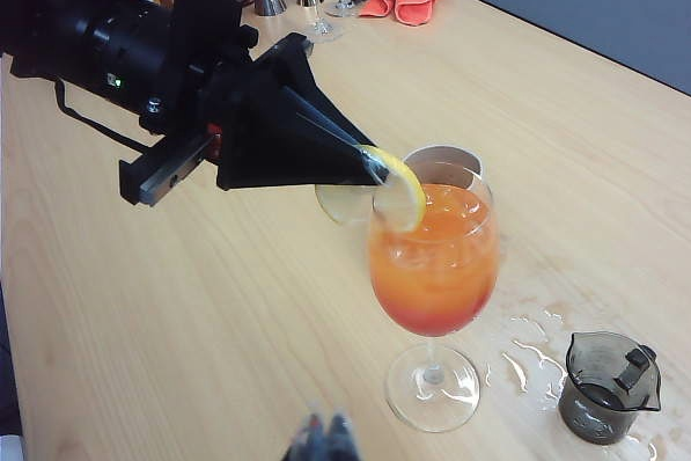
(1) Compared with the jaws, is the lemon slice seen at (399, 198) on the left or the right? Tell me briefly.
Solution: right
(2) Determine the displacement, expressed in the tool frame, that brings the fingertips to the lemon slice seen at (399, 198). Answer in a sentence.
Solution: It's 0.017 metres to the right, 0.055 metres down and 0.182 metres forward in the gripper's frame.
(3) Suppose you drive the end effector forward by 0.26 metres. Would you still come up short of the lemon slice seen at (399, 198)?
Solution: no
